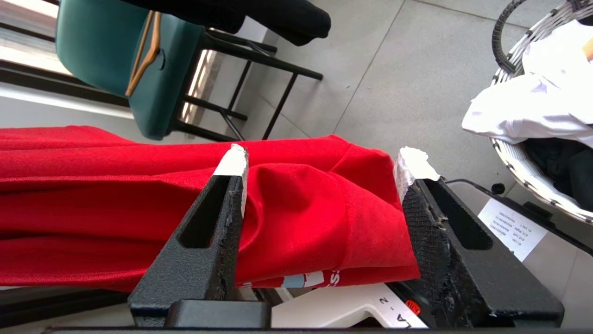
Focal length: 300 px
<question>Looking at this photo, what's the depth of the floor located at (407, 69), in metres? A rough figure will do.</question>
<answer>That's 0.99 metres.</answer>
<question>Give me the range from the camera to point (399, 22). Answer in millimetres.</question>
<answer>1034 millimetres from the camera.</answer>
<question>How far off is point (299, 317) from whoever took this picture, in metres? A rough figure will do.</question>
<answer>About 0.32 metres.</answer>
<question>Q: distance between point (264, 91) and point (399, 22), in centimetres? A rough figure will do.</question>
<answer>roughly 76 centimetres</answer>
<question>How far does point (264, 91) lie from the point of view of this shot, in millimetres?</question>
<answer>I'd estimate 1571 millimetres.</answer>
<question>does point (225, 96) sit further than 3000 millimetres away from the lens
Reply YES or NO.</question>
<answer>NO</answer>
